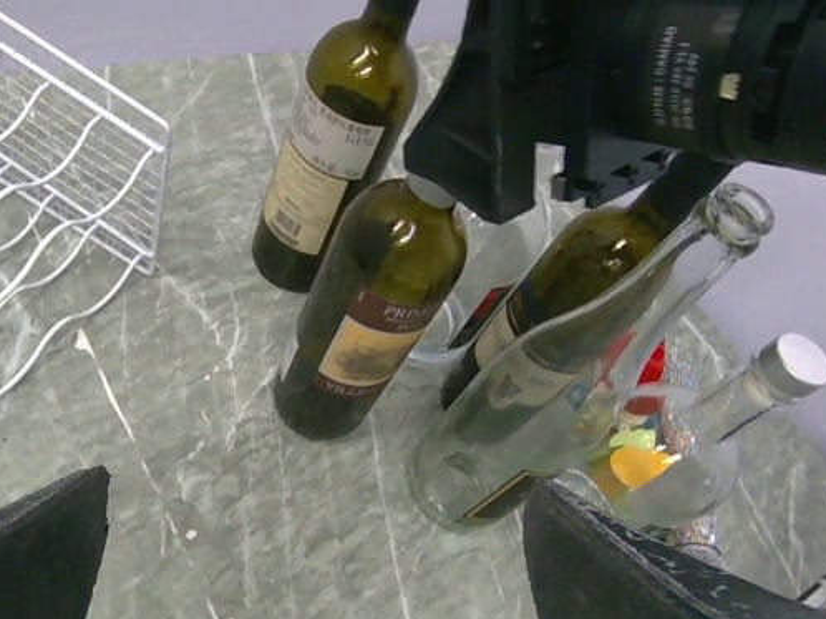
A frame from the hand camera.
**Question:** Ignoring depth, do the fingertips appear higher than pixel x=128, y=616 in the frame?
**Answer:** Yes.

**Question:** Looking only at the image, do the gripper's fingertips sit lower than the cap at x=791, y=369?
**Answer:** Yes.

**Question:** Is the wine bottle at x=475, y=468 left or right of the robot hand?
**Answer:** Right.

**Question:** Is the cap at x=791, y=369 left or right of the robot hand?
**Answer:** Right.

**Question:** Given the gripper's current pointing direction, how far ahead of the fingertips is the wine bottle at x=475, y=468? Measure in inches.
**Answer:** About 7.1 in.

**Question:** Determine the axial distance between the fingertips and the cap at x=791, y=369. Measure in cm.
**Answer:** About 16.2 cm.

